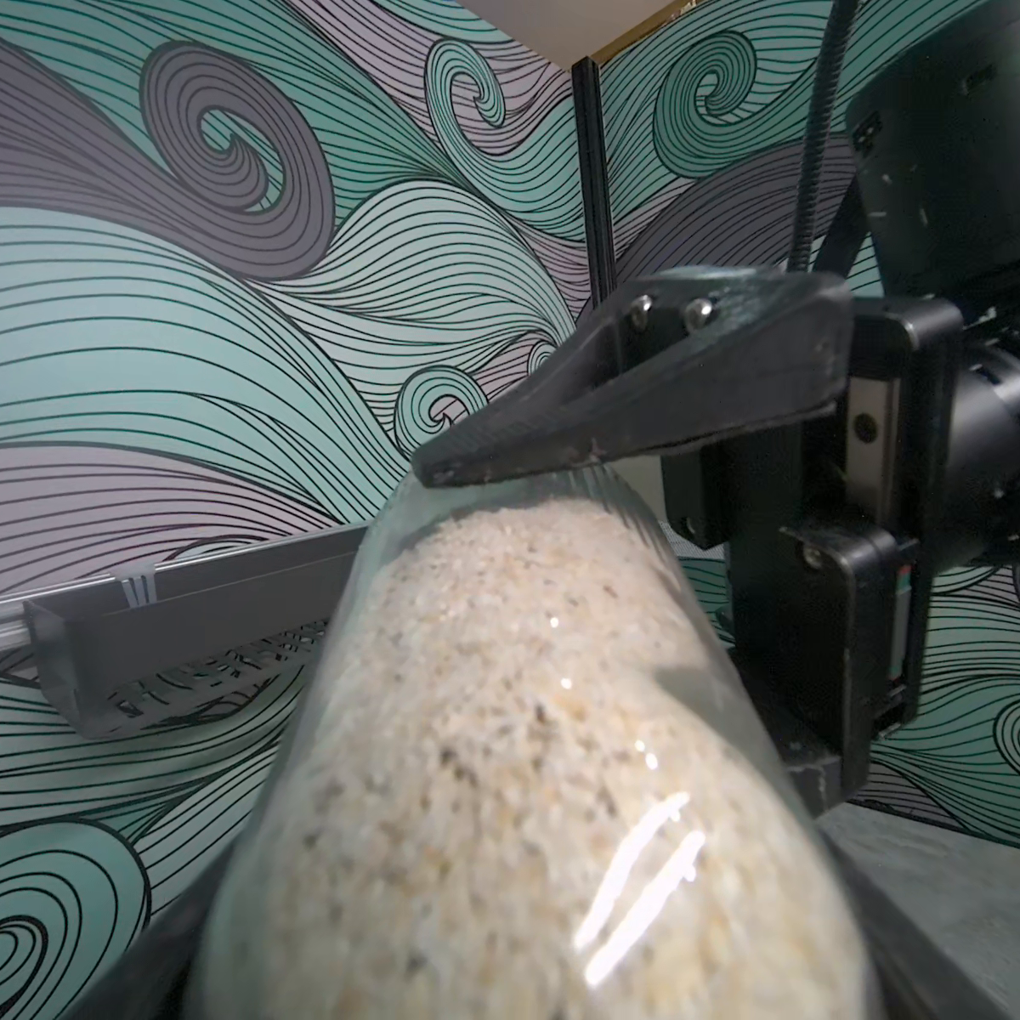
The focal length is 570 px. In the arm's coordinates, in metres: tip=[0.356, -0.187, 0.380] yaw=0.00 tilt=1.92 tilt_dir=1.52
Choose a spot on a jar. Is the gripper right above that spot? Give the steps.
Jar: at (510, 751)
Going straight down, the gripper lands at: (521, 845)
Gap right in the picture ≈ 0.003 m
Gap up in the picture ≈ -0.029 m, after correcting for the viewing angle (in raw pixels, the point is above the landing spot)
Picture right, in the arm's axes = (cos(yaw), sin(yaw)) = (cos(0.00), sin(0.00)) = (1.000, 0.000)
Picture up, in the arm's axes = (-sin(yaw), cos(yaw)) = (0.000, 1.000)
Move = gap right × picture right + gap up × picture up = 0.003 × (1.000, 0.000) + (-0.029) × (0.000, 1.000) = (0.003, -0.029) m
Target = tip + move = (0.356, -0.187) + (0.003, -0.029) = (0.359, -0.216) m
Distance to move = √(0.003² + (-0.029)²) = 0.029 m
Lined up (within 0.02 m)? 0.029 ≥ 0.02, so no
